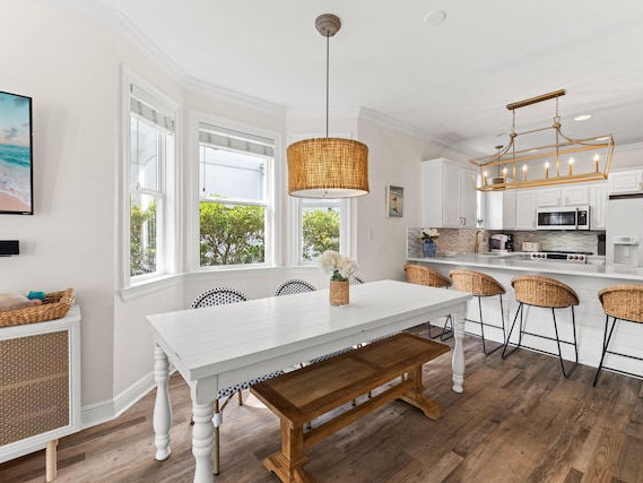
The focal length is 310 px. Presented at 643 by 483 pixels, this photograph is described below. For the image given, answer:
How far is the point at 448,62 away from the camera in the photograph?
103 inches

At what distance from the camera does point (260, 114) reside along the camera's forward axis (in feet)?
11.5

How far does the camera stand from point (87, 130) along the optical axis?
2.06 meters

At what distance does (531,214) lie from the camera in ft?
18.5

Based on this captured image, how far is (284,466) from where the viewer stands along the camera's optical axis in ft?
5.28

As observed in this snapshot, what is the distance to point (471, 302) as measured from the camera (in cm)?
384

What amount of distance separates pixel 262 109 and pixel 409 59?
1.65 m

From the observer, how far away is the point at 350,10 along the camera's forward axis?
203 cm

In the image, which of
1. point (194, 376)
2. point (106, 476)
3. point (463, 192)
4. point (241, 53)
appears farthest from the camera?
point (463, 192)

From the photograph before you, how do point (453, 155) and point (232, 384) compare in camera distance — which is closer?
point (232, 384)

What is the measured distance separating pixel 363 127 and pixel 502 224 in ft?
12.6

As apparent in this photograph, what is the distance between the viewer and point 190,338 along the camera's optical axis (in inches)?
57.4

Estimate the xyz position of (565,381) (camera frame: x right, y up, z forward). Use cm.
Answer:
(213, -122, 266)

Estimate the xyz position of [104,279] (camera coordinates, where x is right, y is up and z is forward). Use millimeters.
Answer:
(-1453, -256, 2138)

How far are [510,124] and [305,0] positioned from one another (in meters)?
3.31

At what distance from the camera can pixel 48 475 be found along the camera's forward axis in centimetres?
164

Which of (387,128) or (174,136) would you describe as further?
(387,128)

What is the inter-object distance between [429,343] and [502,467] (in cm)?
84

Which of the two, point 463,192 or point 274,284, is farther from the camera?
point 463,192

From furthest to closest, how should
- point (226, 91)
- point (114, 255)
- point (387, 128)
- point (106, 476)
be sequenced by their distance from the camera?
point (387, 128)
point (226, 91)
point (114, 255)
point (106, 476)

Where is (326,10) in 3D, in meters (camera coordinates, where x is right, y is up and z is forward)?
(0.03, 1.50, 2.03)

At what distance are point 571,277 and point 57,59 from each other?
450 centimetres

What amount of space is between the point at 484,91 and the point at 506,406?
113 inches
